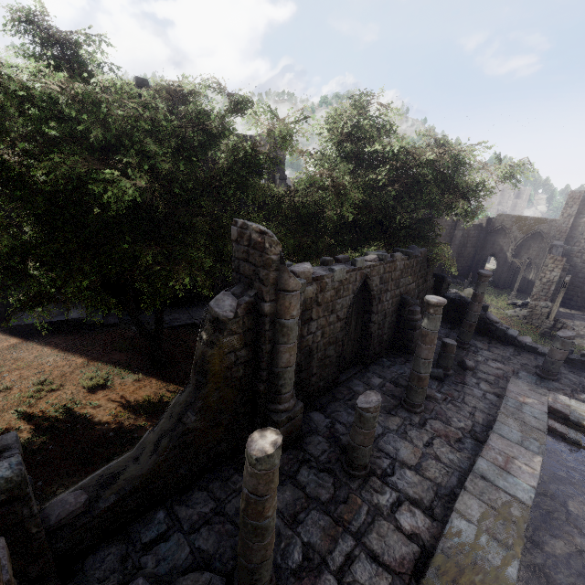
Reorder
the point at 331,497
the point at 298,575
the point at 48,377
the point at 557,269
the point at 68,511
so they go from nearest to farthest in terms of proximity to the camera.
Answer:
the point at 68,511, the point at 298,575, the point at 331,497, the point at 48,377, the point at 557,269

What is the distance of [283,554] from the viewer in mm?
5738

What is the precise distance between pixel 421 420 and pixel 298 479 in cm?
463

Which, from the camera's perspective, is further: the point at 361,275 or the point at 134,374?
the point at 134,374

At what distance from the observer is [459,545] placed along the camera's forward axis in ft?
19.1

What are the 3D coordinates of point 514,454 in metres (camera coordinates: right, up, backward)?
(6.11, -4.47, -8.06)

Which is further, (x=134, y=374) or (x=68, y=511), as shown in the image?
(x=134, y=374)

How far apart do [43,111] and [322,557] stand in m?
10.6

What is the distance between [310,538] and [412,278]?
11.0 m

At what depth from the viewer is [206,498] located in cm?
657

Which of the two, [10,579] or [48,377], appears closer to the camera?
[10,579]

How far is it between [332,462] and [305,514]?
5.16 ft

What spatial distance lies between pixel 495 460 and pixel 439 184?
10.5 metres

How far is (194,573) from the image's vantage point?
200 inches

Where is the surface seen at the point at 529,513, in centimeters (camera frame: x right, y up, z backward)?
(536, -499, -661)

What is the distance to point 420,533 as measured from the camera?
20.7 feet

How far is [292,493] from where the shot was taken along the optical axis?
6.93 metres

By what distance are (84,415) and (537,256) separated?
49467 millimetres

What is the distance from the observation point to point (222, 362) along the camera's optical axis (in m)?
6.39

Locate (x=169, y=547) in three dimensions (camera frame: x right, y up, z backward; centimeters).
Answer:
(-237, -490, -563)

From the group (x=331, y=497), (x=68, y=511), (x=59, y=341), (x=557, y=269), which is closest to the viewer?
(x=68, y=511)

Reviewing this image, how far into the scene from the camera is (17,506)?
4043mm

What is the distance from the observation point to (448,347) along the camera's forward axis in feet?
39.4
